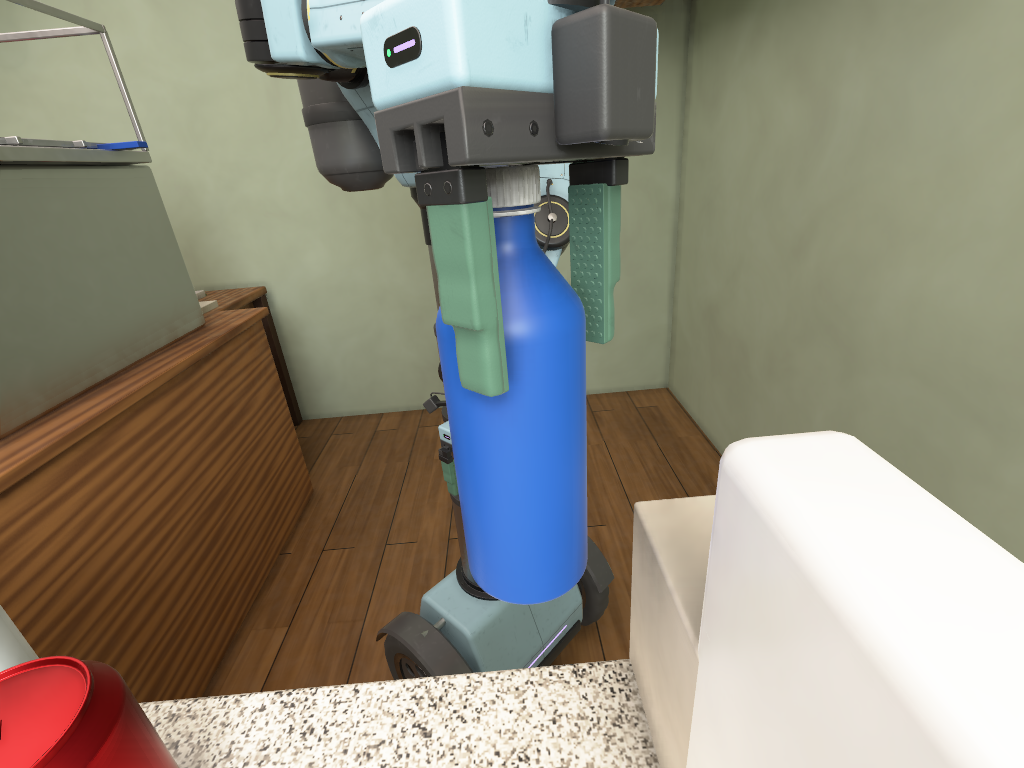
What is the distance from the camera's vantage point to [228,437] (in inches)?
61.53

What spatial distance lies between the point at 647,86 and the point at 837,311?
1.464m

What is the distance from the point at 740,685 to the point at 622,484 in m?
1.943

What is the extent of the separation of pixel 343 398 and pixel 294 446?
0.801 m

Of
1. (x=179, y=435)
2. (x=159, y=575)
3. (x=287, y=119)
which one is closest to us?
(x=159, y=575)

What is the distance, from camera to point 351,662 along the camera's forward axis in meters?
1.398

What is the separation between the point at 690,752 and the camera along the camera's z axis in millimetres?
237

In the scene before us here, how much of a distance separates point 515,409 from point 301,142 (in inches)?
99.71

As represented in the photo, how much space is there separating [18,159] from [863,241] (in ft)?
6.340

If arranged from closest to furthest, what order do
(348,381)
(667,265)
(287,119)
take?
(287,119), (667,265), (348,381)

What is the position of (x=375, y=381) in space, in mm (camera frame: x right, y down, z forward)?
(-782, -14, 2763)

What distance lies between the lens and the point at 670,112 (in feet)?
7.405

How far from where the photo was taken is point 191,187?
2.311 metres

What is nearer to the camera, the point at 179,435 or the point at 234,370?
the point at 179,435

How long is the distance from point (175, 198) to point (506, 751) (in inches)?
111.05

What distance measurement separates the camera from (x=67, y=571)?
0.976 meters

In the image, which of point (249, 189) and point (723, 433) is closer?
point (723, 433)

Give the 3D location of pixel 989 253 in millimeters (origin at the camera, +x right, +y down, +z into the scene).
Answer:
(902, -247, 911)

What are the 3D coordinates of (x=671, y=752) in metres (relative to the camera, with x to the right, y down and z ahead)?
(0.090, 0.209, 0.273)

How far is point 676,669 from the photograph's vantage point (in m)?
0.249

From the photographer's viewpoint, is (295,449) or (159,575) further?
(295,449)

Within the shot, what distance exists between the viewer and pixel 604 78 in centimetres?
14.6

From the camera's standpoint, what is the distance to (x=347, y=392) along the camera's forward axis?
9.136ft
